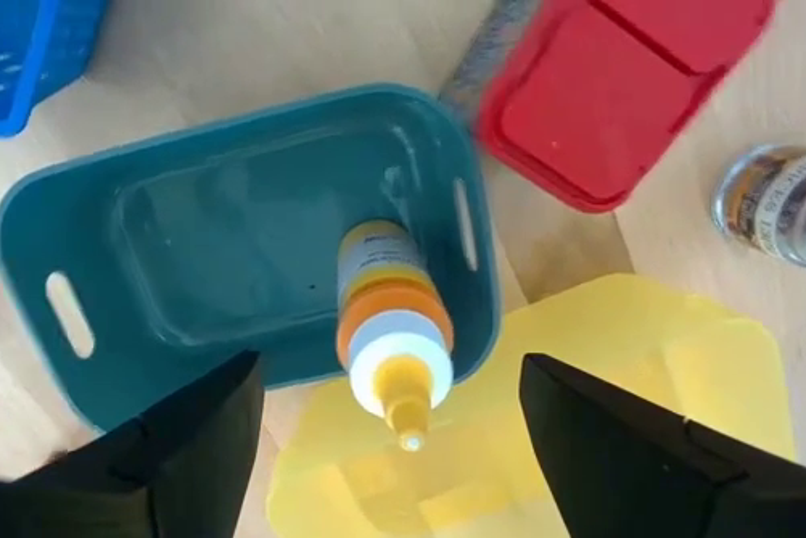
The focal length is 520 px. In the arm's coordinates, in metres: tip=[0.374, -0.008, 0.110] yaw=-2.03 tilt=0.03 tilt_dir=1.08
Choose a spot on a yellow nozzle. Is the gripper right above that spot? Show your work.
Yellow nozzle: at (404, 392)
Spot straight below the gripper: (391, 310)
Error right in the image: about 0.003 m
Error up in the image: about -0.012 m
Image right, in the arm's axes = (cos(yaw), sin(yaw)) = (cos(-2.03), sin(-2.03)) = (-0.443, -0.896)
Image up, in the arm's axes = (-sin(yaw), cos(yaw)) = (0.896, -0.443)
Move = error right * image right + error up * image up = 0.003 * (-0.443, -0.896) + (-0.012) * (0.896, -0.443) = (-0.012, 0.003) m
New position = tip + move = (0.374, -0.008) + (-0.012, 0.003) = (0.362, -0.005) m
Distance to move = sqrt((-0.012)^2 + 0.003^2) = 0.012 m
Lined up (within 0.02 m)? 0.012 < 0.02, so yes
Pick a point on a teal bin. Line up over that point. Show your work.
Teal bin: at (160, 227)
Spot straight below the gripper: (391, 310)
Error right in the image: about -0.093 m
Error up in the image: about 0.002 m
Image right, in the arm's axes = (cos(yaw), sin(yaw)) = (cos(-2.03), sin(-2.03)) = (-0.443, -0.896)
Image up, in the arm's axes = (-sin(yaw), cos(yaw)) = (0.896, -0.443)
Move = error right * image right + error up * image up = -0.093 * (-0.443, -0.896) + 0.002 * (0.896, -0.443) = (0.043, 0.082) m
New position = tip + move = (0.374, -0.008) + (0.043, 0.082) = (0.417, 0.074) m
Distance to move = sqrt(0.043^2 + 0.082^2) = 0.093 m
Already lined up (within 0.02 m)? 0.093 >= 0.02, so no
